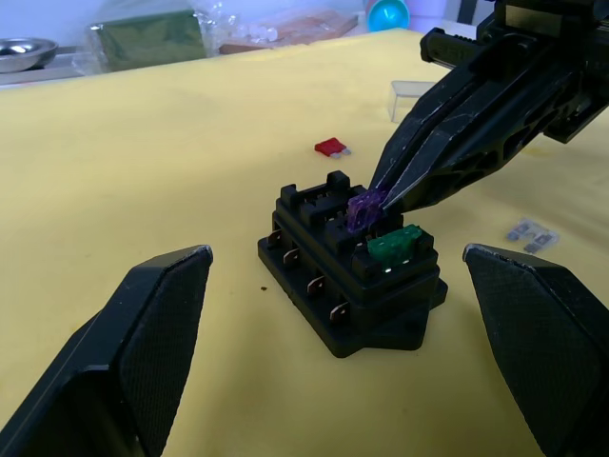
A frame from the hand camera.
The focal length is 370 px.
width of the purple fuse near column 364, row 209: 1.2 cm
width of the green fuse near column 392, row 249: 1.1 cm
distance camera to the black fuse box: 12.0 cm
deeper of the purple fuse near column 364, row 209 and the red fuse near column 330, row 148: the red fuse
